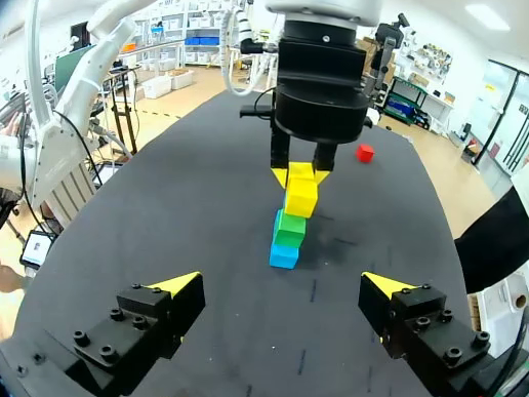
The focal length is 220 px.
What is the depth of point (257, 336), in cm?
19.3
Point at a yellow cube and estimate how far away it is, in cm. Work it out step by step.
Location: (301, 191)
Opposite edges: (299, 216), (303, 180)
Size in pixels = √((303 − 299)² + (216 − 180)²) = 36 px
Actual size ≈ 4.0 cm
Distance = focal length × actual size / size in pixels = 220 × 4.0 / 36 = 24.4 cm
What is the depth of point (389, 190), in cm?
42.0
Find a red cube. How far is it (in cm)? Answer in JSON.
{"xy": [363, 153], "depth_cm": 46.6}
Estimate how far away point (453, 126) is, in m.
3.135
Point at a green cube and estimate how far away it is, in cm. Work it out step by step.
Location: (288, 227)
Opposite edges: (287, 246), (292, 215)
Size in pixels = √((292 − 287)² + (246 − 215)²) = 31 px
Actual size ≈ 3.6 cm
Distance = focal length × actual size / size in pixels = 220 × 3.6 / 31 = 25.5 cm
